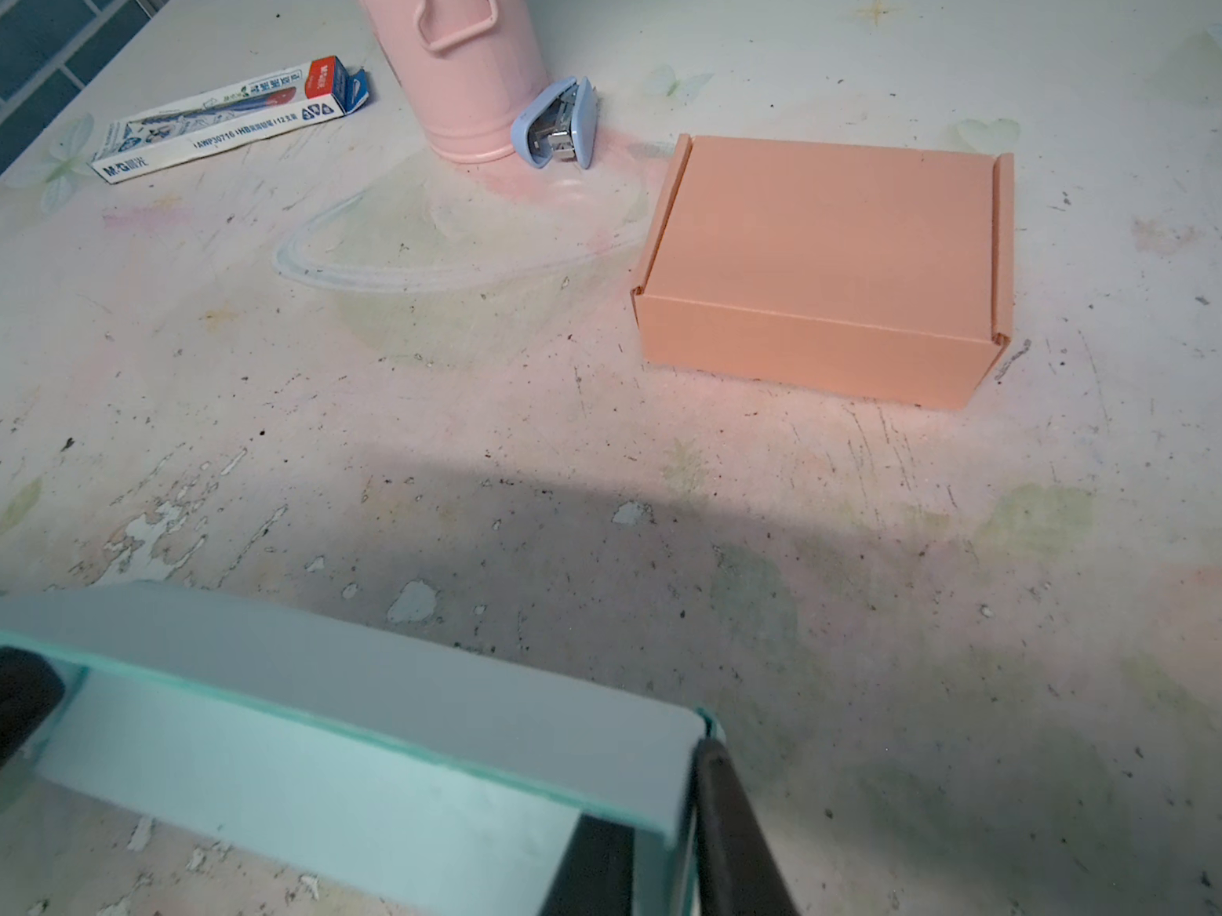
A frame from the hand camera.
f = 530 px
estimated 3D distance, the orange box at pixel [828, 263] to the pink bucket at pixel [452, 25]	23.9 centimeters
the orange box - width	15.3 centimeters
deeper object, the orange box vs the pink bucket	the pink bucket
